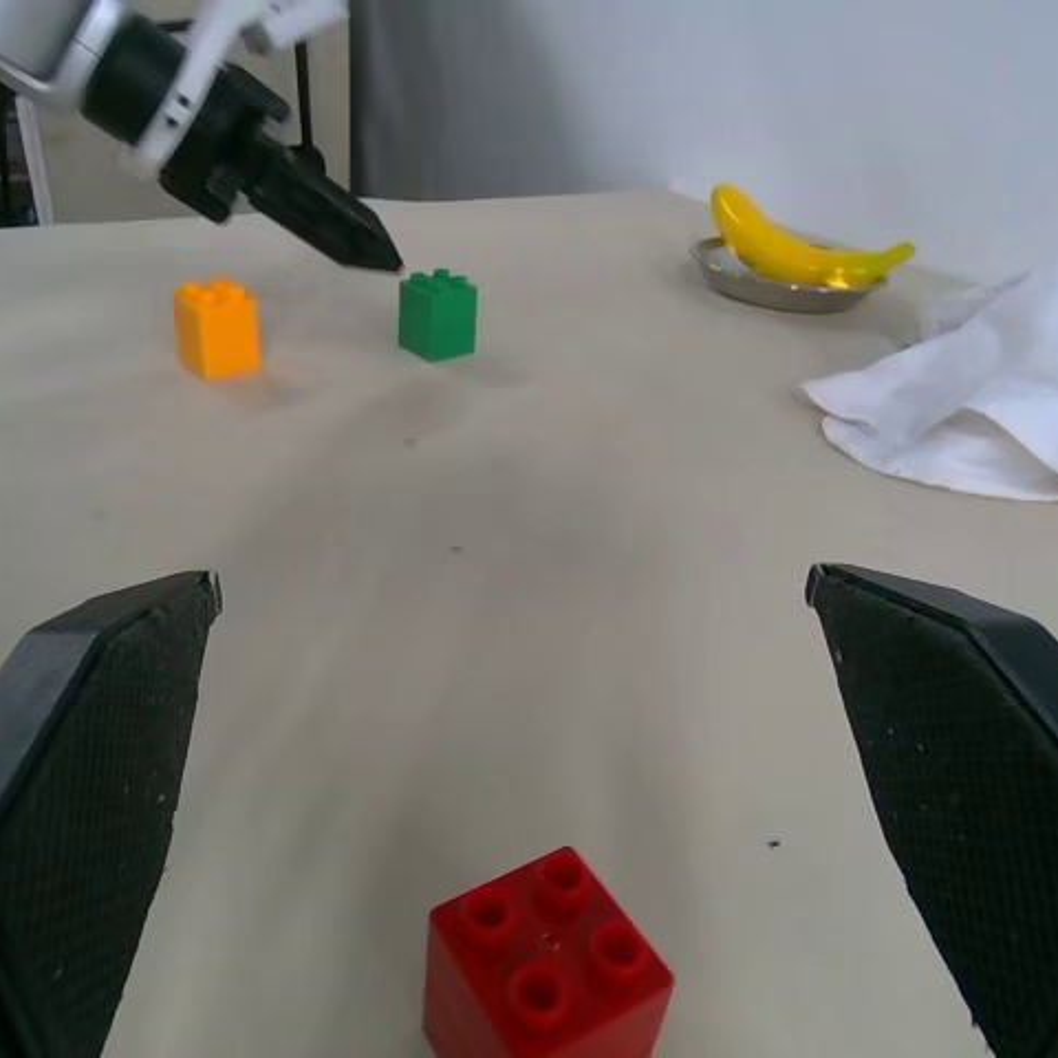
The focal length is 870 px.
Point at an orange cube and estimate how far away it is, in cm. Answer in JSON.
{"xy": [214, 318], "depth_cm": 42.0}
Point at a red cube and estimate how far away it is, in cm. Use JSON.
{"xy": [543, 970], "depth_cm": 14.0}
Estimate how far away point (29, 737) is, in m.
0.063
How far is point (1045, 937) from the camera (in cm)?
6.4
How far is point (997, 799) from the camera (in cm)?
6.9
